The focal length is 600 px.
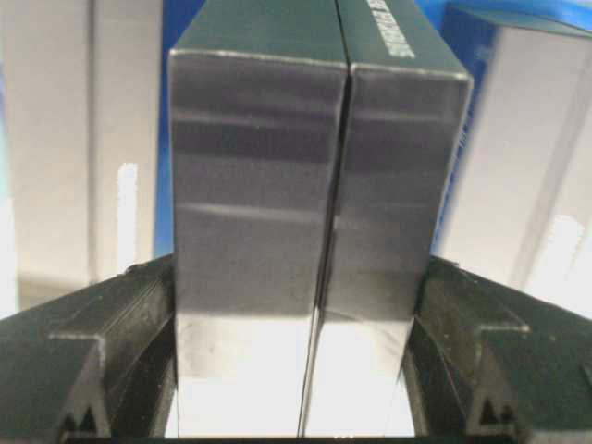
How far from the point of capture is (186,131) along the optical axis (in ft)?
0.334

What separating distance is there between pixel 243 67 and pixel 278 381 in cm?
7.4

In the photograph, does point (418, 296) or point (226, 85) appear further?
point (418, 296)

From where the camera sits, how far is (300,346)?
0.132 meters

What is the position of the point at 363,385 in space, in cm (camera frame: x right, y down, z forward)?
(1.7, 3.6, 14.0)

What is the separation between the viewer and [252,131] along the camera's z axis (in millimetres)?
102

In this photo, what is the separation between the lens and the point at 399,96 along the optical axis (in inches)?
3.92

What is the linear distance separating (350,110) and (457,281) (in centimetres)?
3.9

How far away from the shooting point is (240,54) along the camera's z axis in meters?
0.095

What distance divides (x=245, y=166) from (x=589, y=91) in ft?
0.434

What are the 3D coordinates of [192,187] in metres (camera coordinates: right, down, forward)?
(-0.018, -0.008, 0.108)

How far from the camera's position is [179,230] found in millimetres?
113

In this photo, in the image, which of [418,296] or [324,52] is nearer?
[324,52]

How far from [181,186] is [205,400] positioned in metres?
0.059

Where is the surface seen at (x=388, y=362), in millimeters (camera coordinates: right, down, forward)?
(22, 29, 136)

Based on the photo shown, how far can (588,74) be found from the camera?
0.184m

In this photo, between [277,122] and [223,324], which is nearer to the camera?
[277,122]

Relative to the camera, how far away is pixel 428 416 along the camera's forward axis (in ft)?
0.423

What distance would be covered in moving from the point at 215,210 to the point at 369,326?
0.043m

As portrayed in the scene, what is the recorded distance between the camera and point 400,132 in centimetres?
10.3

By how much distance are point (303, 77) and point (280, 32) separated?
1.7cm
